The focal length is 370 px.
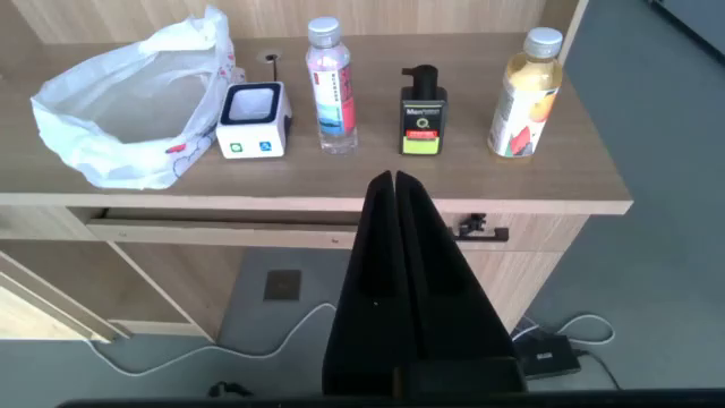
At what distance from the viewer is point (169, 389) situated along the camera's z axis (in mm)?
933

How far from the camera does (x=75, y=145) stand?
0.464 meters

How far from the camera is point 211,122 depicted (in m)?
0.573
